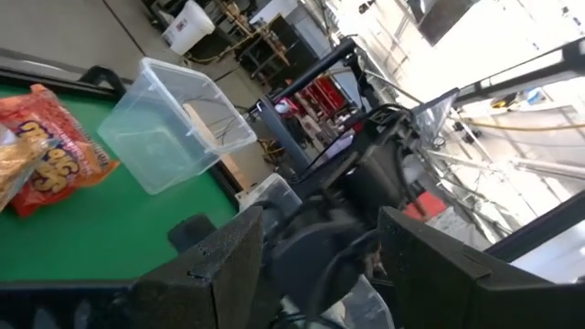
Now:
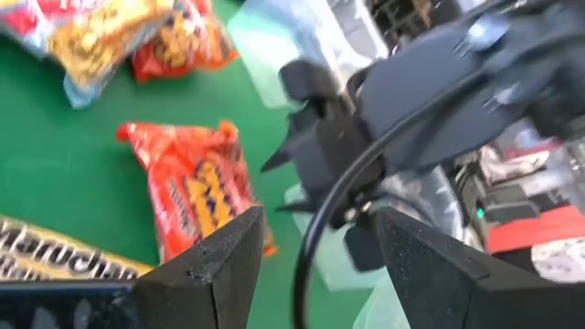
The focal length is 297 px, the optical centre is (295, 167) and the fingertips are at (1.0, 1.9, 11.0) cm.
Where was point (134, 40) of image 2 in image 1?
[15, 186]
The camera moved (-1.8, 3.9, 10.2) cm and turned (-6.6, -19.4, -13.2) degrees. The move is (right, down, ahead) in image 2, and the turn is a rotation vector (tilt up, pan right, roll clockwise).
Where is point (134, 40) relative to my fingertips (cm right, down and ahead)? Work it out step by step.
In image 1: (15, 186)
Lens distortion: small
With the camera's turn undone = (15, 186) rotated by (6.6, 19.4, 13.2) degrees = (167, 110)
Parallax in y = 110 - 40 = 70 px
Pixels from centre = 110 - 167 = -57 px
Depth = (focal length · move down - pixels from centre · move ahead) / parallax = (297 · 3.9 - (-57) · 10.2) / 70 = (1158.3 - (-581.4)) / 70 = 1739.7 / 70 = 24.9 cm
Right of the camera ≈ -13.6 cm
Down from the camera ≈ -10.8 cm
From the fingertips = (right, down, depth) - fingertips = (-13.6, -10.8, 24.9) - (1.0, 1.9, 11.0) = (-14.6, -12.7, 13.9) cm
Would closing now pinch that exact spot? no
